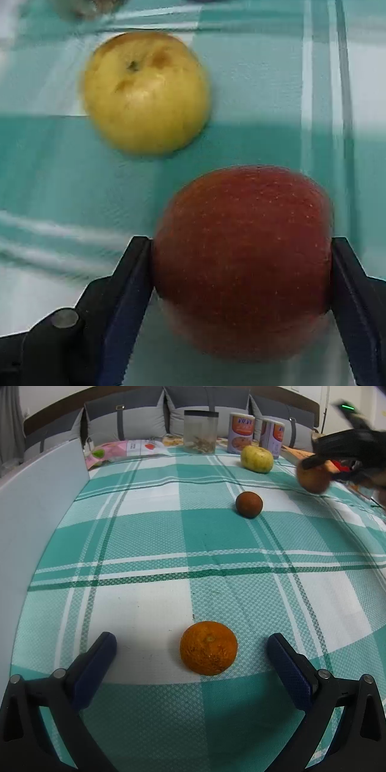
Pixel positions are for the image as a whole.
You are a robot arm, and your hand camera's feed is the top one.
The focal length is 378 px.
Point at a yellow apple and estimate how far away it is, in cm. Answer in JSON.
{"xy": [146, 99], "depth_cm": 16.5}
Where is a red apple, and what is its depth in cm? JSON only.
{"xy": [242, 267], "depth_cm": 9.5}
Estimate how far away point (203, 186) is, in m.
0.109
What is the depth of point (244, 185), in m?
0.107
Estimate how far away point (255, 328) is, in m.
0.094
